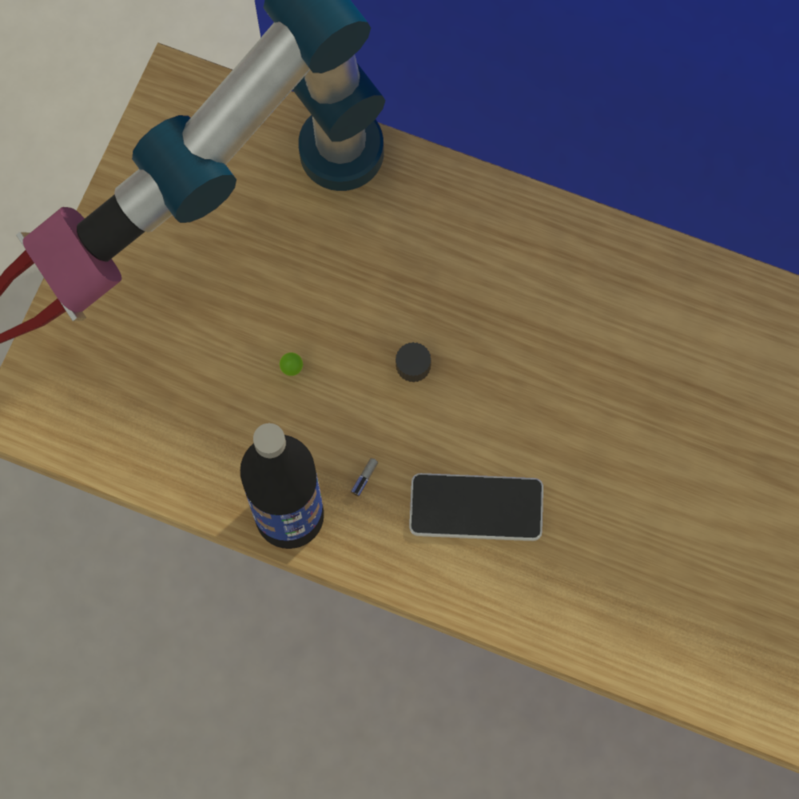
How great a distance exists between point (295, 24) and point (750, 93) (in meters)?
0.721

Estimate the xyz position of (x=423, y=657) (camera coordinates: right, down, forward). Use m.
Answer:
(0.036, 0.398, 3.116)

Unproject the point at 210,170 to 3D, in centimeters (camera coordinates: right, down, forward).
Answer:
(-19.0, -23.0, 202.3)

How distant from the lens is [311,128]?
7.592ft

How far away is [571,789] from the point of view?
3053mm

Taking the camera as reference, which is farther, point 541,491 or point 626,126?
point 626,126

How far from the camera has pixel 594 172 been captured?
2.854 meters

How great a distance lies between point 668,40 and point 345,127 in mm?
478

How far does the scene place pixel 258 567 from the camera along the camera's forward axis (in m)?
3.162

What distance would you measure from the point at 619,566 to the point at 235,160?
64.6 cm

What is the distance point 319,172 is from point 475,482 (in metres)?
0.400

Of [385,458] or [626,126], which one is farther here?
[626,126]

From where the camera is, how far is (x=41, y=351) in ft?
7.462

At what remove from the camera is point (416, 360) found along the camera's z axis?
224.0cm

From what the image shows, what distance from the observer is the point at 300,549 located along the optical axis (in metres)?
2.202

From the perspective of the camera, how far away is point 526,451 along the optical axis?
2.232m
